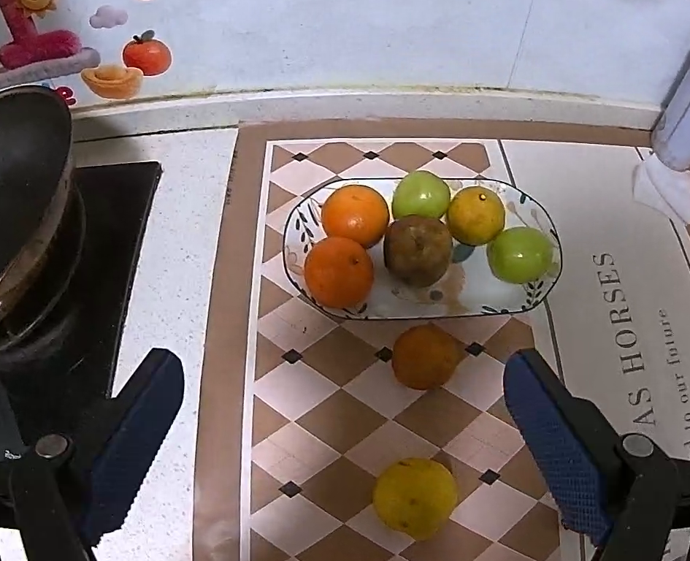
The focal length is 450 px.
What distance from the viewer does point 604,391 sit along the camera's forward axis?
0.374 m

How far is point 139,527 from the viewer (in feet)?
1.047

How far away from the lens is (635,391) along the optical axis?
14.59 inches

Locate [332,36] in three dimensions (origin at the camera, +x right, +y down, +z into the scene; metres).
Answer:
(-0.013, -0.266, 0.438)

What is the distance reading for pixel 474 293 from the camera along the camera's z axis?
1.360 feet

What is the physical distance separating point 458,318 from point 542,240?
0.108 metres

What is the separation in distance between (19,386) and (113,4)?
0.418 metres

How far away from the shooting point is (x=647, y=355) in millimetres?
387

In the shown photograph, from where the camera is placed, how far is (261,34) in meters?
0.431

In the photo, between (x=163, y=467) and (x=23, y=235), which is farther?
(x=23, y=235)

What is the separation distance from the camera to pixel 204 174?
0.496 metres

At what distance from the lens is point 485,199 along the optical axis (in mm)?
400

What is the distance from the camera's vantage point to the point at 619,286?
426mm

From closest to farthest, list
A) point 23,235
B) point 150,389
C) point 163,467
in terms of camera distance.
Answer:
point 150,389, point 163,467, point 23,235

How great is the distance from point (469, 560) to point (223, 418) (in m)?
0.243

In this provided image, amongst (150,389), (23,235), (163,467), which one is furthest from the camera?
(23,235)

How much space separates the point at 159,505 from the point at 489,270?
379mm

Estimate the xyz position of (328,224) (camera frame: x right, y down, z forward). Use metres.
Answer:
(-0.015, -0.051, 0.411)

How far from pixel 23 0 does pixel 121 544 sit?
57.1cm

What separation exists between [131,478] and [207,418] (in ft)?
1.006

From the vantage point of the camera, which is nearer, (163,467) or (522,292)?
(163,467)

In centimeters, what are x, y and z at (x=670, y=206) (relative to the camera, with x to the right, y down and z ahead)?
(42.6, -8.3, 46.6)
